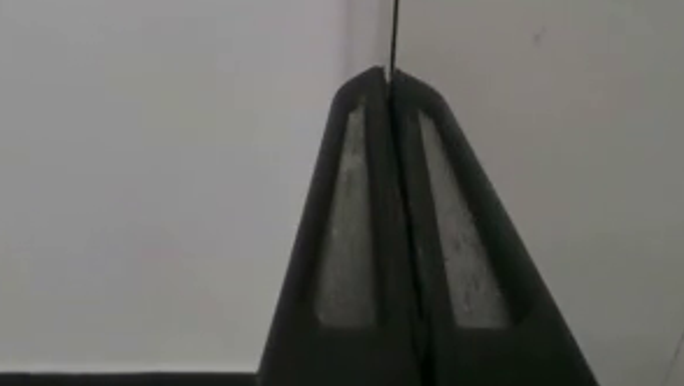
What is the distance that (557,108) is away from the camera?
35.3 centimetres

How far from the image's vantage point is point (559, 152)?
37.0 cm

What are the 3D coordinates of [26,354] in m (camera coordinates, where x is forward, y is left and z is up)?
(0.732, 0.304, -0.155)

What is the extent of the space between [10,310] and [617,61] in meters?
0.58

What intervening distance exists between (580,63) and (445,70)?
0.06 metres

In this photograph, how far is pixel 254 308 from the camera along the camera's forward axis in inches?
28.12

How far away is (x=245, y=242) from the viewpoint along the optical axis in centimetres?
66.5

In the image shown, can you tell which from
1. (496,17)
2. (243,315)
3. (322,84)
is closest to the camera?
(496,17)

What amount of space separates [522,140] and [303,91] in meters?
0.25

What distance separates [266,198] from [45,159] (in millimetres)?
181

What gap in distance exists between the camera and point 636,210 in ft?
1.31

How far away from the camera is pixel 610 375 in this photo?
0.49 metres

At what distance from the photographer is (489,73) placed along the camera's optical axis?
1.108 feet

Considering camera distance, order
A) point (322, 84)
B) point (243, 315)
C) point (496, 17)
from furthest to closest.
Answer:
1. point (243, 315)
2. point (322, 84)
3. point (496, 17)

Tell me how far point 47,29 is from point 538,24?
1.209 ft

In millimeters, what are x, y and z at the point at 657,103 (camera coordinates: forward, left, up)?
(357, -149, 43)

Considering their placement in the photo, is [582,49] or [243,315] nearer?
[582,49]

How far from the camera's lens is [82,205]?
630 mm

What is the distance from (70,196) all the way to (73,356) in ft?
0.64

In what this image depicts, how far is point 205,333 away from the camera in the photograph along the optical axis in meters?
0.73

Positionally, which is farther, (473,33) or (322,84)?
(322,84)

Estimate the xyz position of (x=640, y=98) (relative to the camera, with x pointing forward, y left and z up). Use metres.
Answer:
(0.355, -0.140, 0.045)
